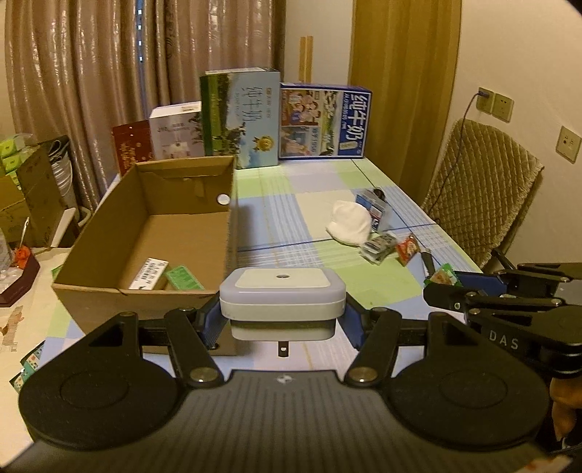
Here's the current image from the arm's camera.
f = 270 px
(1) Order the point at (361, 151) and the point at (134, 255) by distance to the camera: which is closest?
Solution: point at (134, 255)
(2) Could you estimate how far the point at (103, 103) is from the camera in centimetres? Just the number.
Solution: 120.3
(3) Compute the depth of the point at (430, 255) in camera coordinates. In centimetres, please. Just the number.
Solution: 46.4
(4) Quick check: how far is the point at (361, 151) from the point at (124, 40) in centimetres? Just the number.
Solution: 139.4
(5) Distance of the point at (124, 40) from the lens in centimetres? Just the number.
Solution: 101.7
